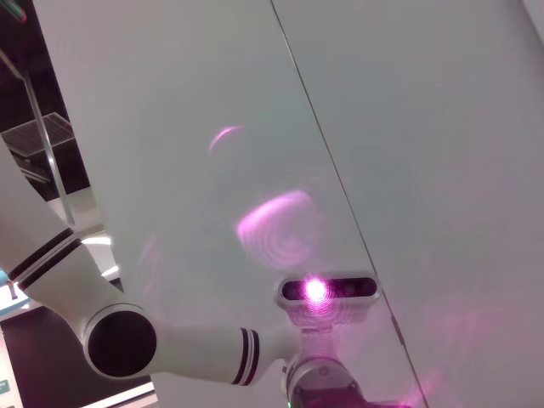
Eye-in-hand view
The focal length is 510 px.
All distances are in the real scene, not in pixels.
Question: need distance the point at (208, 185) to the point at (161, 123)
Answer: About 13.3 centimeters.

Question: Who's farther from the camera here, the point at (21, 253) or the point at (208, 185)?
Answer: The point at (208, 185).

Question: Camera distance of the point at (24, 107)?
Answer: About 292.5 centimeters.

